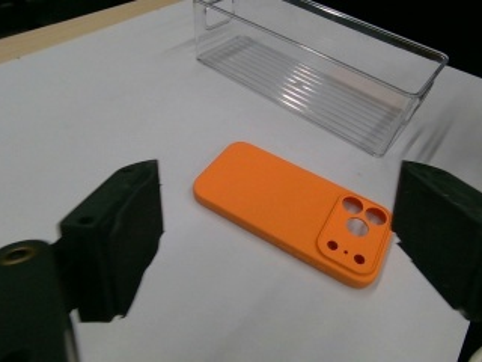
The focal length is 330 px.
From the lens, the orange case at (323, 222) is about 24.9cm away.
